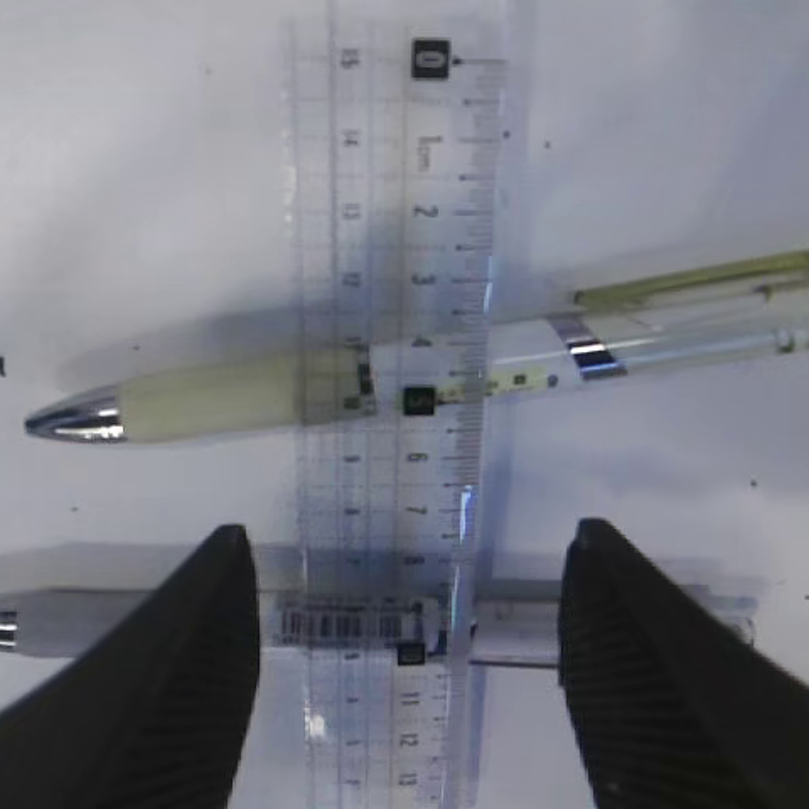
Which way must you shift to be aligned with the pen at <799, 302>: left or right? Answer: right
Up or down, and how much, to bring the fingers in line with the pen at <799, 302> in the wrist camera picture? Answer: up: 2.9 centimeters
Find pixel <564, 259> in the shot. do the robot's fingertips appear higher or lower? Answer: lower
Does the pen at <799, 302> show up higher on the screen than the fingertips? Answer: yes
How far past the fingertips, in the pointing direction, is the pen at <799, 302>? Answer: 2.3 centimeters
